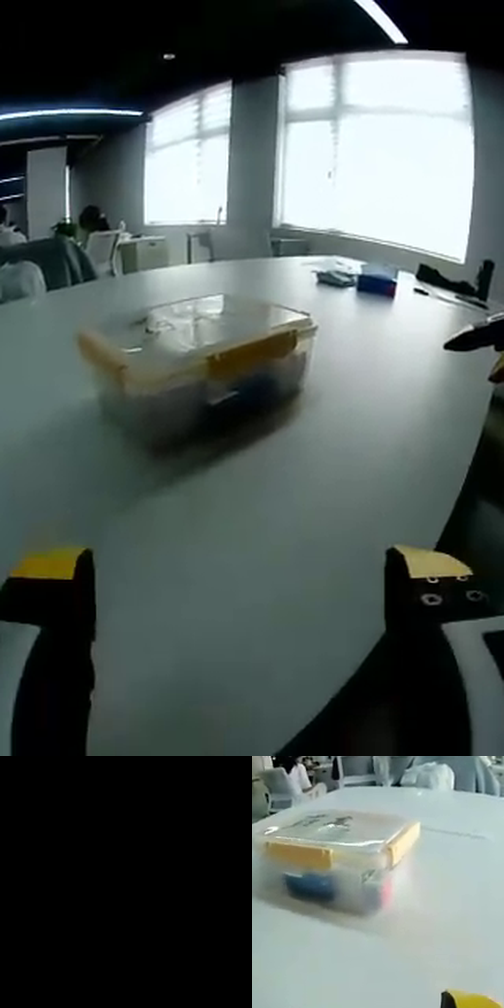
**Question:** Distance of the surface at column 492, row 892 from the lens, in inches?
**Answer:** 13.8 in

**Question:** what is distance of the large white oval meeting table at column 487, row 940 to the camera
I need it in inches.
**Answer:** 10.4 in

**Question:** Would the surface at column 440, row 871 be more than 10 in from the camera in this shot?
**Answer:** Yes

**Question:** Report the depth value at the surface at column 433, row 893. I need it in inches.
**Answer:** 13.9 in

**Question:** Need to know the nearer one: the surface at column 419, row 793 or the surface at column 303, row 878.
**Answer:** The surface at column 303, row 878

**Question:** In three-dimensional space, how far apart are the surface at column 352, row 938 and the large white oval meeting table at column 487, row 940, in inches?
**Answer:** 6.4 in

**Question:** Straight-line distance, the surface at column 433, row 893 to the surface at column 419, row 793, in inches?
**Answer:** 30.8 in

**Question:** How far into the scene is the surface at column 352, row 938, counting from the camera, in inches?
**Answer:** 10.9 in

